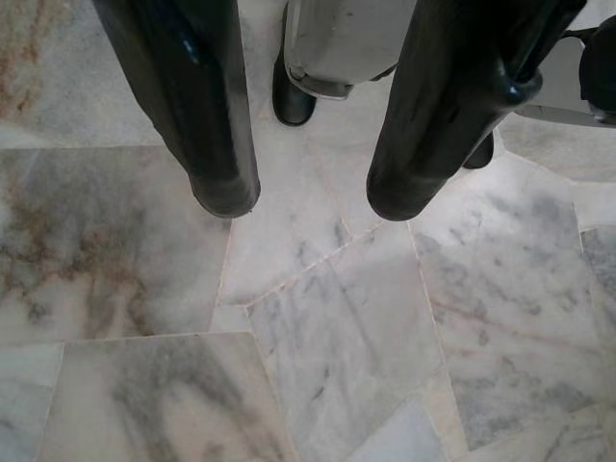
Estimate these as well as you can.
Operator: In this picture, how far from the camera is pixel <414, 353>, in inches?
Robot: 27.2 in
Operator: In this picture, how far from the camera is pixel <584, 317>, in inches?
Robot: 28.6 in
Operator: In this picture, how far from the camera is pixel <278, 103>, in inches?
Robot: 23.0 in
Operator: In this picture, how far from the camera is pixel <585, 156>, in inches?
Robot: 26.9 in
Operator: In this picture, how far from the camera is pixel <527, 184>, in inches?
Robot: 26.6 in
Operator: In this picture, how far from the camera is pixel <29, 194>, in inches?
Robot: 23.0 in
